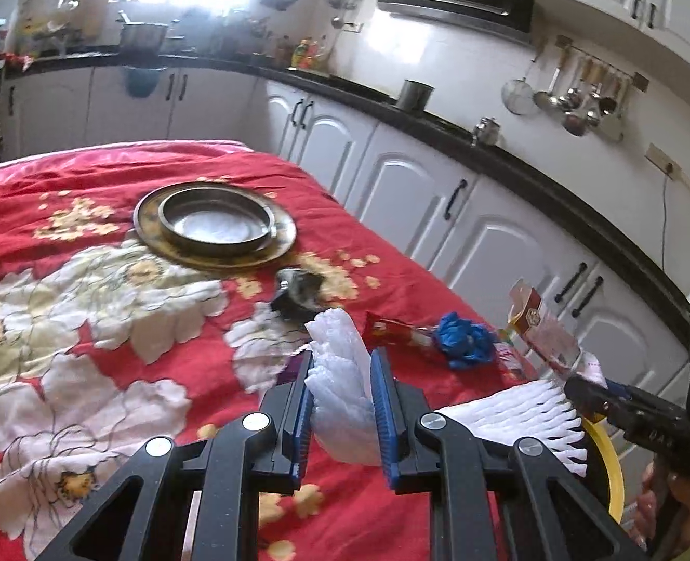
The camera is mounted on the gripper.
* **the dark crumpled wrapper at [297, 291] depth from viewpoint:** 291mm
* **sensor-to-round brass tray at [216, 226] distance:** 357mm
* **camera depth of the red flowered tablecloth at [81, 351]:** 162mm
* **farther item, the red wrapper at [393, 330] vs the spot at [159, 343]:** the red wrapper at [393, 330]
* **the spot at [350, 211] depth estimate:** 1140mm
